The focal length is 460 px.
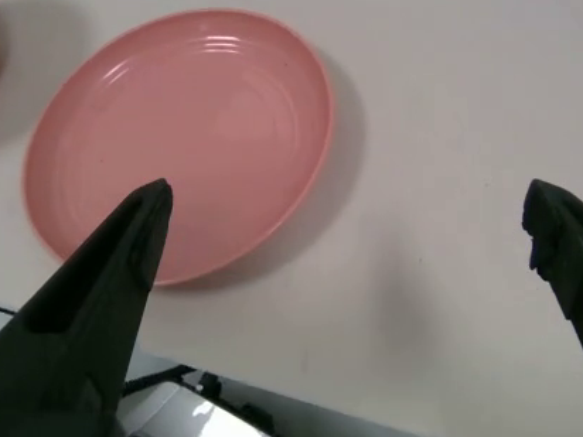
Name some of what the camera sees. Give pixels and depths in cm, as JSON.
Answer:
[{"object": "plate", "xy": [180, 135], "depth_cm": 26.5}]

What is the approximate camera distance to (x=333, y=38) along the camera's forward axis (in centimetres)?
26.9

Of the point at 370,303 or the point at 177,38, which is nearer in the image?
the point at 370,303

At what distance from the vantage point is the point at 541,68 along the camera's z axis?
0.23 meters

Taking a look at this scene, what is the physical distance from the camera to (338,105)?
0.25 meters

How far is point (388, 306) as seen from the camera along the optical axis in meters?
0.20

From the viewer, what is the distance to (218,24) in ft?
0.89

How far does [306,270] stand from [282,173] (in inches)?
2.01

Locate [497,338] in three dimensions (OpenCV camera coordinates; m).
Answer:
(0.083, 0.049, 0.184)

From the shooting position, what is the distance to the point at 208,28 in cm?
27.4

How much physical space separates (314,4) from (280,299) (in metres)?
0.19

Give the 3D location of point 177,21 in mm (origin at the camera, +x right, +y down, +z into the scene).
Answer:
(-68, -118, 277)

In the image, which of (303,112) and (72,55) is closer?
(303,112)

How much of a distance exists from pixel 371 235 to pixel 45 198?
0.18m

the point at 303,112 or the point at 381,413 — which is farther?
the point at 303,112

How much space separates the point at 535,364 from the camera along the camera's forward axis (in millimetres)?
177

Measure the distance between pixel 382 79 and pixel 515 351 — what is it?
0.15m

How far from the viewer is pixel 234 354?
0.21m
